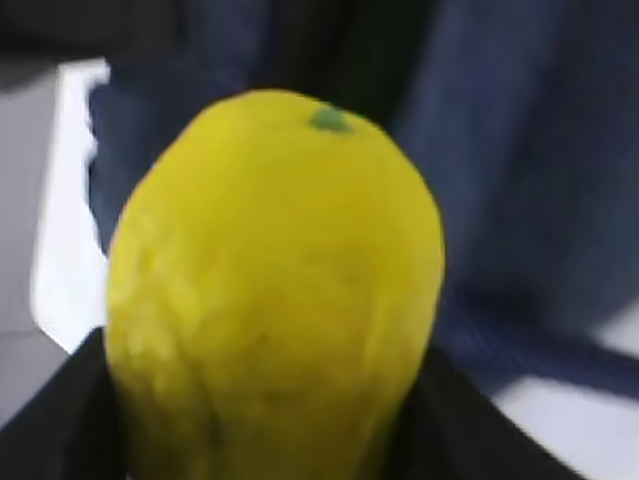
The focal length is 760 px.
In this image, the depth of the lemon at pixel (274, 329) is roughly 8 cm.
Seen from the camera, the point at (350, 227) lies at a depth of 8 cm.
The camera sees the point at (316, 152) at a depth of 9 cm.
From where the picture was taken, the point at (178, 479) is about 10 cm away.
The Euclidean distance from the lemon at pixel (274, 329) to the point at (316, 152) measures 2 cm.
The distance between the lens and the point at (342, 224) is 8 cm.
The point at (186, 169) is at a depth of 9 cm.
